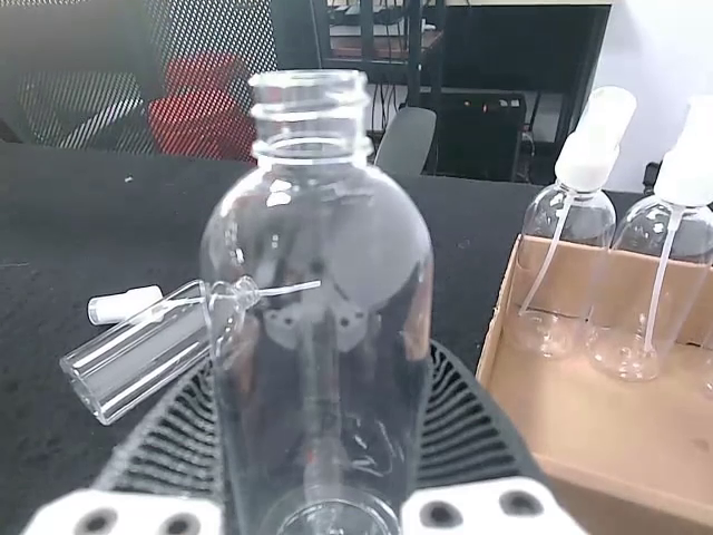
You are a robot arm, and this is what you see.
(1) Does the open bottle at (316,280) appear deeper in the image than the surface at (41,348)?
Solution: no
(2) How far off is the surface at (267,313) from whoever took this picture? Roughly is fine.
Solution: The camera is 0.12 m from the surface at (267,313).
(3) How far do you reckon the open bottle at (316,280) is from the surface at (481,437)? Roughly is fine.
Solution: Close to 0.05 m.
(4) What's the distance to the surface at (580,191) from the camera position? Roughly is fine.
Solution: Roughly 0.24 m.
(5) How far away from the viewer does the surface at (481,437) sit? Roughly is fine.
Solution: That's 0.12 m.
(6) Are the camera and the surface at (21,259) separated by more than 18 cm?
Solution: yes
